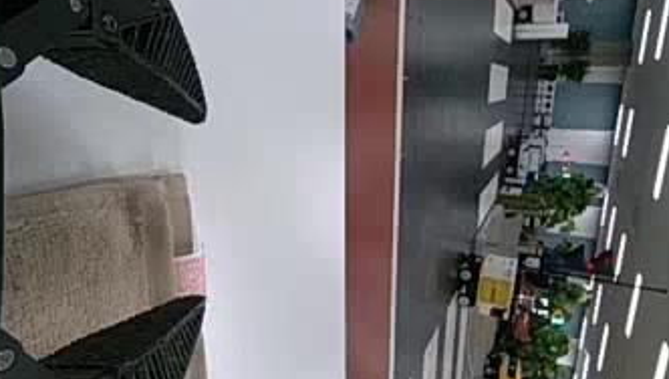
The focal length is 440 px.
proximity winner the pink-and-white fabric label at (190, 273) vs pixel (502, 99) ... the pink-and-white fabric label at (190, 273)
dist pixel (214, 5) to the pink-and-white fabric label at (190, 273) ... 0.15 m
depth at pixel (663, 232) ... 6.24 m
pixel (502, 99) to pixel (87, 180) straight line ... 7.81 m
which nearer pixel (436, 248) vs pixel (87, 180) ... pixel (87, 180)
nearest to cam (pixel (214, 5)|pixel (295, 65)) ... pixel (214, 5)
